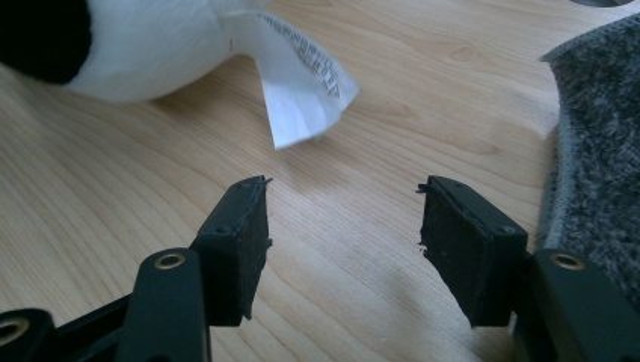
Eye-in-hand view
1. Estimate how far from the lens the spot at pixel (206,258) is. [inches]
2.7
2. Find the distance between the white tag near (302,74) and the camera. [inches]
6.5
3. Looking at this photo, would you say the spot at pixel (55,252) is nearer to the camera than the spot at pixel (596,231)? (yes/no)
No
